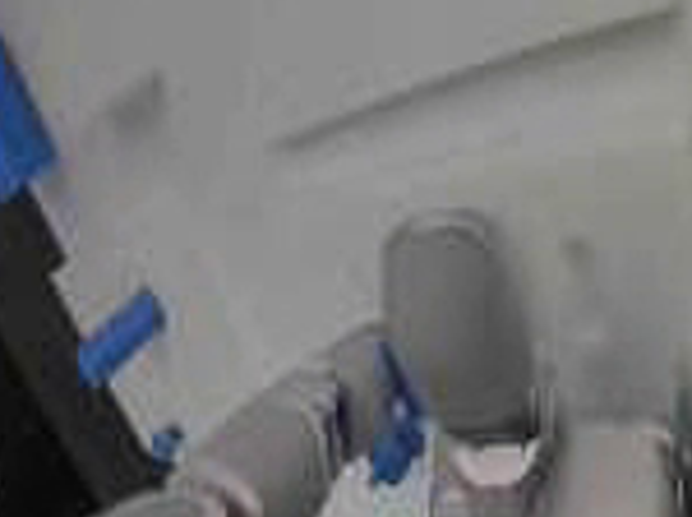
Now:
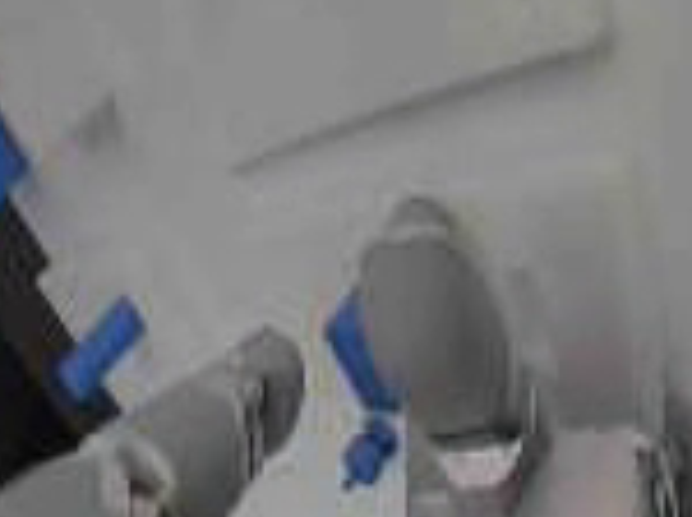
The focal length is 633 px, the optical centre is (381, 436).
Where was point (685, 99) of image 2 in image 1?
out of view
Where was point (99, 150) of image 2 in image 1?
[136, 131]
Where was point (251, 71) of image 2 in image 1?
[315, 38]
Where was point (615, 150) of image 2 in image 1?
[675, 125]
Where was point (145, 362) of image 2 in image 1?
[160, 359]
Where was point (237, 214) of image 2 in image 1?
[278, 197]
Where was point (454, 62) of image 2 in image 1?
[527, 29]
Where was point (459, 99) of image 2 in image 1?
[523, 74]
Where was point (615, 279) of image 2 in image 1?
[670, 252]
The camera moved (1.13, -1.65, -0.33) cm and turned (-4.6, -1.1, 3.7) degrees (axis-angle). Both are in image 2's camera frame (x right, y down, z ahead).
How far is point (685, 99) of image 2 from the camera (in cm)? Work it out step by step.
Match in image 1: out of view, so can't triangulate
Depth ≈ 8.6 cm
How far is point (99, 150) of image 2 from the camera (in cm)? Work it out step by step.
Match in image 1: (136, 131)
Lens distortion: too large to triangulate
Depth ≈ 20.8 cm
